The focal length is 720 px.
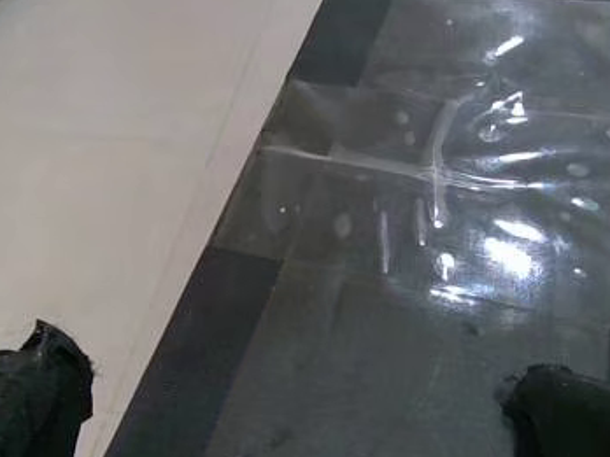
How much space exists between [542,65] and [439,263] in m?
0.086

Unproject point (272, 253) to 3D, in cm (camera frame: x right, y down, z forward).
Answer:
(-0.7, 0.6, 16.2)

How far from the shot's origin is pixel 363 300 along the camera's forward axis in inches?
5.90

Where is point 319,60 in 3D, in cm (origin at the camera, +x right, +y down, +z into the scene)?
(0.4, -5.0, 21.8)

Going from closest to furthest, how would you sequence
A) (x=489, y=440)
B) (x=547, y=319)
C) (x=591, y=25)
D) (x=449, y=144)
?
(x=489, y=440) < (x=547, y=319) < (x=449, y=144) < (x=591, y=25)

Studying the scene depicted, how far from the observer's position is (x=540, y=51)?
217mm

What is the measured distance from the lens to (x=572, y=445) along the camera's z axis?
9.0 centimetres

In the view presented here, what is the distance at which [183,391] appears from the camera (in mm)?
135

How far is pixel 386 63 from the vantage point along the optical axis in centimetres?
21.5

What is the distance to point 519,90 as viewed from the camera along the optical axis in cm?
20.4

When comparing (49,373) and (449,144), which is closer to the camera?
(49,373)

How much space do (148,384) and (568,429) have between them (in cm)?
7.9

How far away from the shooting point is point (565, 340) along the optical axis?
140 millimetres

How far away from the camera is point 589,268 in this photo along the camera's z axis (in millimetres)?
154

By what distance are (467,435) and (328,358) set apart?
0.099 feet

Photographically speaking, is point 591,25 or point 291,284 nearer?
point 291,284

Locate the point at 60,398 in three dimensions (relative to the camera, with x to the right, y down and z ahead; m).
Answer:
(-0.031, 0.021, 0.087)

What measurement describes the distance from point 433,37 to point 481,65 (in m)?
0.020

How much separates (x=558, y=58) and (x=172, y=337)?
0.462 feet

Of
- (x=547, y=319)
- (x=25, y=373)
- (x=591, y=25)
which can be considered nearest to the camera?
(x=25, y=373)

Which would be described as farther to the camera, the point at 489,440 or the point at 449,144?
the point at 449,144

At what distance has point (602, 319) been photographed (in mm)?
144
